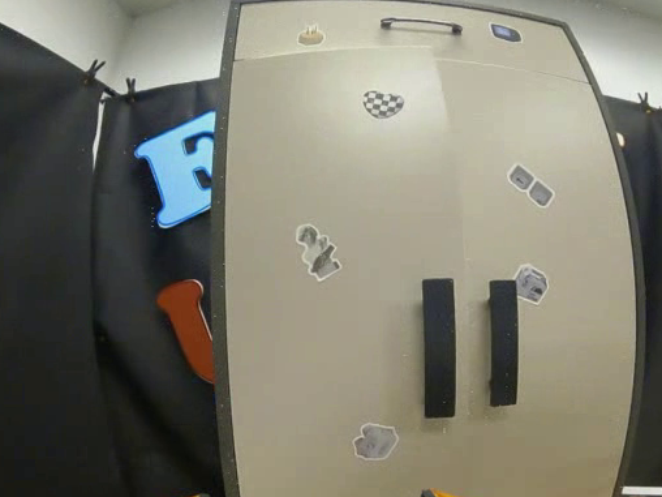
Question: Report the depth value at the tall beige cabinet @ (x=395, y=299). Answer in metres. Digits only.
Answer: 0.403

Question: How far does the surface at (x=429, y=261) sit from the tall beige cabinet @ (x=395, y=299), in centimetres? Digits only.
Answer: 5.5

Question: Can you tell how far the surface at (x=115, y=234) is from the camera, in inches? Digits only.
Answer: 40.5

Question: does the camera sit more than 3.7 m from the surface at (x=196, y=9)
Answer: no

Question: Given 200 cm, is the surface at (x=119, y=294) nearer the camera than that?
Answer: yes

